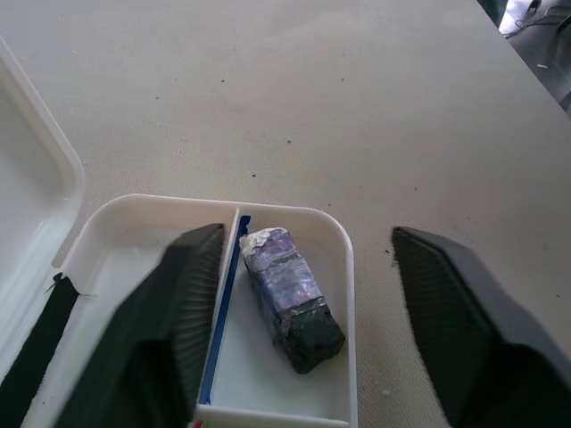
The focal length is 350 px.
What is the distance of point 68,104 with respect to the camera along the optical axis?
0.19 m

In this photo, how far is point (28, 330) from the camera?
107 mm

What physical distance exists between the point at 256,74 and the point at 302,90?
0.03 m

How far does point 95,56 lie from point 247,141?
135mm

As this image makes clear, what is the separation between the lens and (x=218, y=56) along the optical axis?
0.22 m

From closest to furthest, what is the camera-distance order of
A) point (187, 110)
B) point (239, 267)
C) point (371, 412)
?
point (371, 412) < point (239, 267) < point (187, 110)

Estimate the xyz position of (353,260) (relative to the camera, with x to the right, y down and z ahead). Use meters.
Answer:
(0.024, 0.016, 0.120)

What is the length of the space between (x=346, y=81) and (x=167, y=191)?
0.12 metres

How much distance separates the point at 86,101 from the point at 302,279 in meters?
0.16

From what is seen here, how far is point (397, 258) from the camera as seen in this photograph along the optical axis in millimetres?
103

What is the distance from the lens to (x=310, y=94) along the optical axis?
0.633ft

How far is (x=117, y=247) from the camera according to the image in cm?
13.0

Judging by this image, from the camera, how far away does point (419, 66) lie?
21.0 cm

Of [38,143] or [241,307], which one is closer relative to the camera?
[241,307]

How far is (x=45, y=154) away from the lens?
0.515ft

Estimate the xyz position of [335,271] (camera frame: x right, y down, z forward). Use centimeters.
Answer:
(1.8, 2.0, 12.3)

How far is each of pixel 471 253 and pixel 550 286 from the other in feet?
0.21

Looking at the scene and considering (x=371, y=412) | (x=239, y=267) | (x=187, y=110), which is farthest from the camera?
(x=187, y=110)

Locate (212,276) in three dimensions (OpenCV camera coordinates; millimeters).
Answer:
(-20, 17, 98)

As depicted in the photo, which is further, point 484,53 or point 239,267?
point 484,53

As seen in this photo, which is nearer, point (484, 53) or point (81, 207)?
point (81, 207)

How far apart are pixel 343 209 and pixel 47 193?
12.2 centimetres

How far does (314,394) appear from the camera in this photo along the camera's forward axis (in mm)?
99
